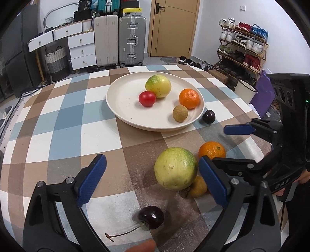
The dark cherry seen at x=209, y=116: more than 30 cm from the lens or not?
Nope.
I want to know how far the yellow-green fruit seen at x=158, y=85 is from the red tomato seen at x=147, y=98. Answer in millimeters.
35 mm.
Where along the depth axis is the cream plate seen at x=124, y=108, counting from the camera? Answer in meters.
0.221 m.
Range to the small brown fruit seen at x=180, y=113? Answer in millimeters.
197 mm.
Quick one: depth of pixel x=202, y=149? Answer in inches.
5.8 in.
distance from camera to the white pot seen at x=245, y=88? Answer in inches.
36.1 in.
